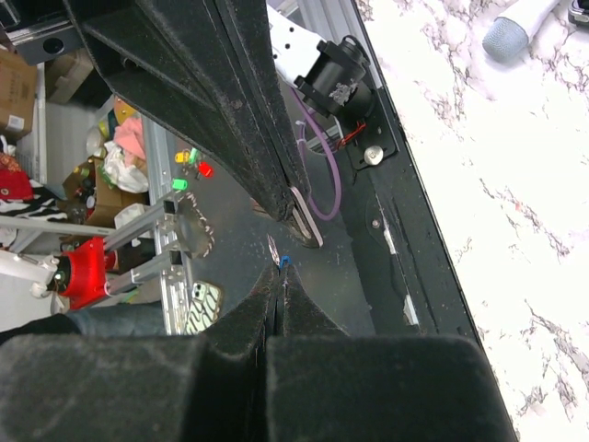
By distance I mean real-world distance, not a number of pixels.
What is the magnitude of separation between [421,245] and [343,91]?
224 millimetres

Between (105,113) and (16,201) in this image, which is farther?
(105,113)

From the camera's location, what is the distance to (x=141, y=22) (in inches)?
4.07

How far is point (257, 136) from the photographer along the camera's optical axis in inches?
3.75

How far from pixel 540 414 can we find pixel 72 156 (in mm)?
2765

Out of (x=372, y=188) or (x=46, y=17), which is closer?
(x=46, y=17)

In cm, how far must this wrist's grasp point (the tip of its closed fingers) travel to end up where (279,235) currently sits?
47.4

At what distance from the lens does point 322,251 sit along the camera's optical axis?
56.9 cm

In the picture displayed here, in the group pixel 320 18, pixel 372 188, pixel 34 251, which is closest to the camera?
pixel 372 188

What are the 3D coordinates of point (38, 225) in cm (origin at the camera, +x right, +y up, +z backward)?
(-124.0, -1.0, -171.1)

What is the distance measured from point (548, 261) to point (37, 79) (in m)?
2.479

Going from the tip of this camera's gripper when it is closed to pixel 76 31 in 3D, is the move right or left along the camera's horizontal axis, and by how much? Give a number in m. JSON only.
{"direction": "left", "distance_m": 0.065}

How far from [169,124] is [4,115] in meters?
2.244

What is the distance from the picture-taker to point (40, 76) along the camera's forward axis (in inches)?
78.84

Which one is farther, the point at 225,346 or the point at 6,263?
the point at 6,263

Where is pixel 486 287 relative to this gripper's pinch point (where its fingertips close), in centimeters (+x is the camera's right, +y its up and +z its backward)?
(23.4, -5.8, -28.2)

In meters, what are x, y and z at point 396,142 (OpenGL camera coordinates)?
(0.142, 0.116, -0.517)

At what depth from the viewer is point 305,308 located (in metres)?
0.095

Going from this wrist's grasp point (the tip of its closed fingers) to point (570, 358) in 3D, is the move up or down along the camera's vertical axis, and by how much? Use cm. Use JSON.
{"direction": "down", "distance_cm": 12.4}

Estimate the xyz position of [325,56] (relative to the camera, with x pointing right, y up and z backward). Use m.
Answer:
(0.033, 0.197, -0.425)

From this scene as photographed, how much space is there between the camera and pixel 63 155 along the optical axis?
7.717 feet

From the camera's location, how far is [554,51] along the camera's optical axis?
420 millimetres

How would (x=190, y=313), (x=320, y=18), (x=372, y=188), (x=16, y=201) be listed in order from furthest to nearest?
(x=16, y=201) > (x=190, y=313) > (x=320, y=18) > (x=372, y=188)

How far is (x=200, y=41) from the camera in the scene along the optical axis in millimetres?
83

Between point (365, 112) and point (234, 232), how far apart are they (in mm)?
323

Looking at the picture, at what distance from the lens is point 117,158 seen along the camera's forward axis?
189.2 cm

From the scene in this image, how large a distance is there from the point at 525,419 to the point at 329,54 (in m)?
0.466
